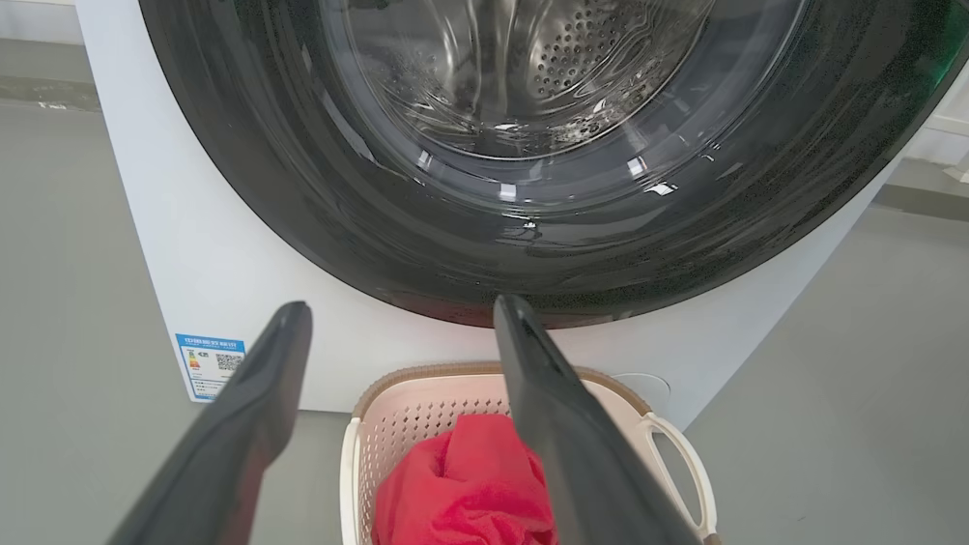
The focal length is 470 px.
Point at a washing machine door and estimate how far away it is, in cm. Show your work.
Pixel: (263, 133)
Edges: (183, 110), (931, 110)
Size in the image = 931 - 183 = 748 px
Real size ~ 43.8 cm
Distance = focal length * real size / size in the image = 470 * 43.8 / 748 = 27.5 cm
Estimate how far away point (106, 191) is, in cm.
79.2
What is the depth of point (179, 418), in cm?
50.7
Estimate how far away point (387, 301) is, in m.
0.376
